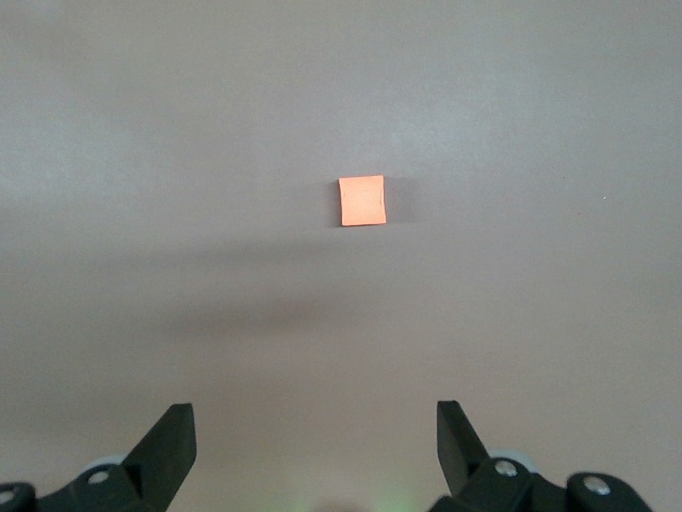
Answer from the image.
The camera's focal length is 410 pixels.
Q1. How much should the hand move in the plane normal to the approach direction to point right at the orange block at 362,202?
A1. 1.6 in to the right; 3.5 in up.

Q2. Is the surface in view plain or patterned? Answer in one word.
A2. Plain

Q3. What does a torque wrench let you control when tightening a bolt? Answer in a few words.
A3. How tightly it is turned

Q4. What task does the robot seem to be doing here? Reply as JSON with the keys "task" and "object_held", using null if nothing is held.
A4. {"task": "reaching toward a small block to pick it up", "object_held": null}

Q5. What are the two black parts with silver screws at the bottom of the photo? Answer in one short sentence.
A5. They are the fingers of the gripper.

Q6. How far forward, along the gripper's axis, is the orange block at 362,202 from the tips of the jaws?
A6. 15.9 in.

